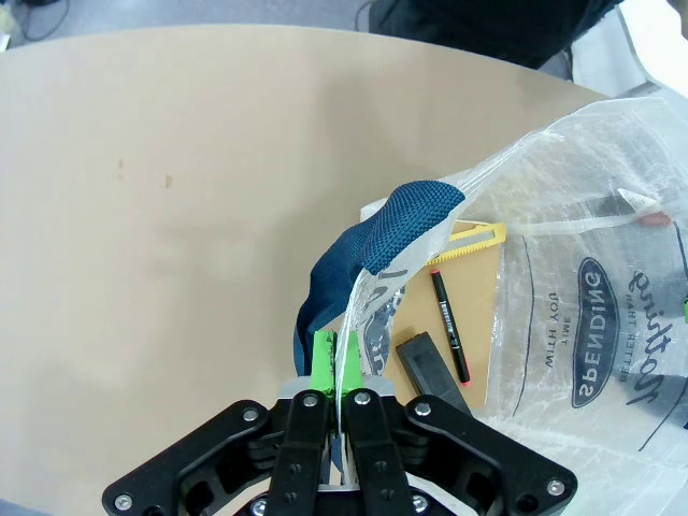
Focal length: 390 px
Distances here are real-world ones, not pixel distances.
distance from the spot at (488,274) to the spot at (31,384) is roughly 54 centimeters
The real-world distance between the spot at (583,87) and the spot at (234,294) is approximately 56 centimeters.
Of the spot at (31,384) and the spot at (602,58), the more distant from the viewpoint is the spot at (602,58).
